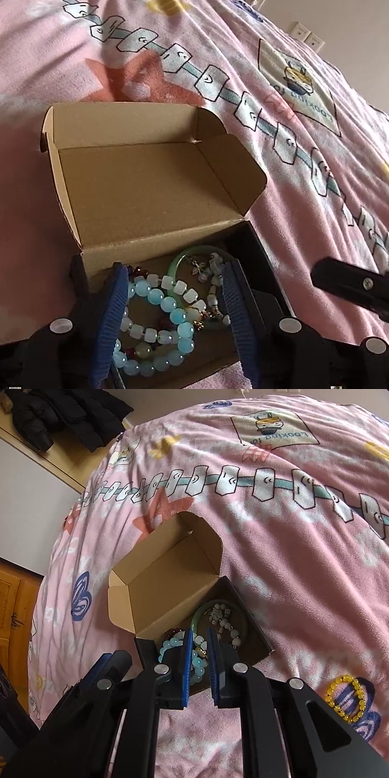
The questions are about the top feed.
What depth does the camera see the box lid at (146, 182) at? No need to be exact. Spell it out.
Two hundred thirty-seven millimetres
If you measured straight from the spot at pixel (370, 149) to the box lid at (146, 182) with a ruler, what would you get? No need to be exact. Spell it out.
Four hundred forty-five millimetres
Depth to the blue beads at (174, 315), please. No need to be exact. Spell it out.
One hundred ninety-nine millimetres
